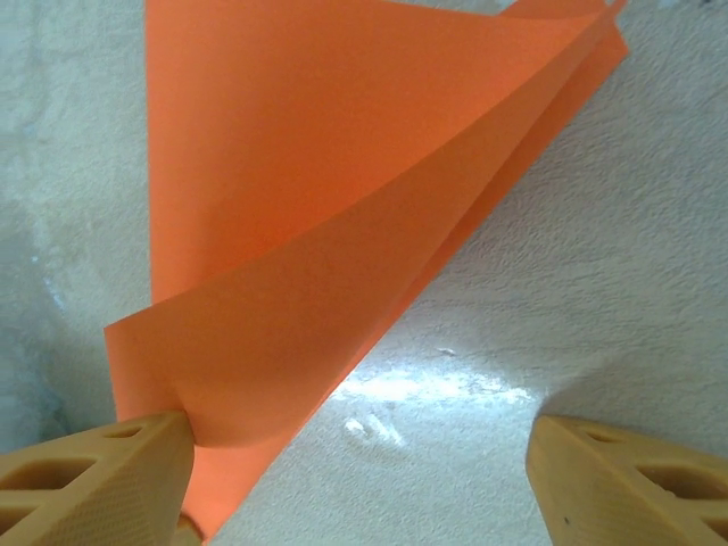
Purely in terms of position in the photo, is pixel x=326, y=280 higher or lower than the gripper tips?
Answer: Higher.
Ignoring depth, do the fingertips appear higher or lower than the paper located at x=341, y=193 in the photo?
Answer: Lower.
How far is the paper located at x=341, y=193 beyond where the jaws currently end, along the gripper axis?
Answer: Roughly 0.014 m.
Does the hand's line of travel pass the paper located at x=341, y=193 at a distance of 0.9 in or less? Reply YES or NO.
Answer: NO
